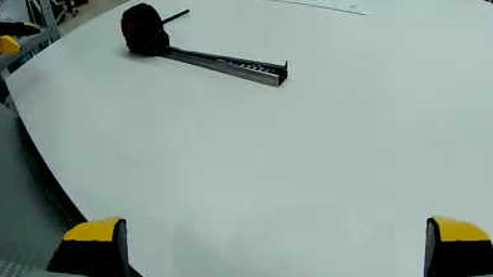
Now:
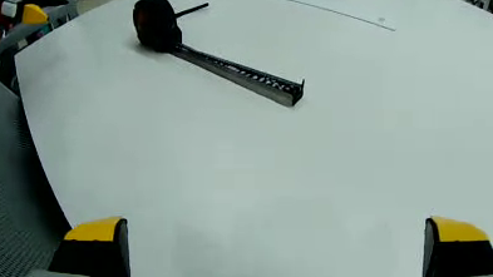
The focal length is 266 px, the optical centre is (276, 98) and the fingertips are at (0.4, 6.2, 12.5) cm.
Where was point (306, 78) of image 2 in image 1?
[289, 60]
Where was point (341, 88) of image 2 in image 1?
[323, 67]
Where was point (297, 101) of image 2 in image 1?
[283, 81]
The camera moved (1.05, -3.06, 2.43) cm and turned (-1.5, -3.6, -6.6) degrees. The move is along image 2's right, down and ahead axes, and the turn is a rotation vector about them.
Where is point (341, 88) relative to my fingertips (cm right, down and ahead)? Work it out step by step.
Match in image 1: (323, 67)
Lens distortion: small
With the camera's turn undone = (323, 67) rotated by (1.5, 3.6, 6.6) degrees = (344, 66)
Shift in y = 66 - 88 = -22 px
Pixels from centre = 66 - 98 = -32 px
Depth = (focal length × move down - pixels from centre × move ahead) / shift = (266 × (-3.06) - (-32) × 2.43) / (-22) = (-813.96 - (-77.76)) / (-22) = -736.2 / (-22) = 33.5 cm
Right of the camera ≈ 8.4 cm
Down from the camera ≈ -1.4 cm
From the fingertips = (right, down, depth) - fingertips = (8.4, -1.4, 33.5) - (0.4, 6.2, 12.5) = (8.0, -7.6, 21.0) cm
Is that point where the fingertips would close? no
